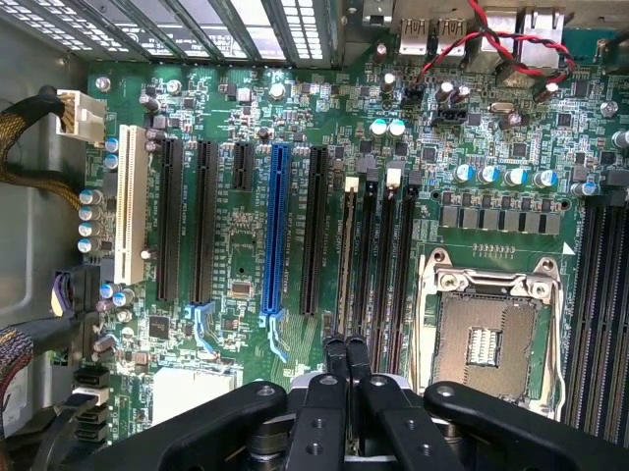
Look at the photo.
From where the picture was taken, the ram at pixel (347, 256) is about 20.7 centimetres away.
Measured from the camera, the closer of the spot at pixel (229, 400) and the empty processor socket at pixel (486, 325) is the spot at pixel (229, 400).
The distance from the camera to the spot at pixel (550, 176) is 19.2 centimetres.
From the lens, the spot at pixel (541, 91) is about 19.1 centimetres away.
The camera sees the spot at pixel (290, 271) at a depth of 21.5 centimetres.
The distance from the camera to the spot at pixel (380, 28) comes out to 18.8 centimetres.
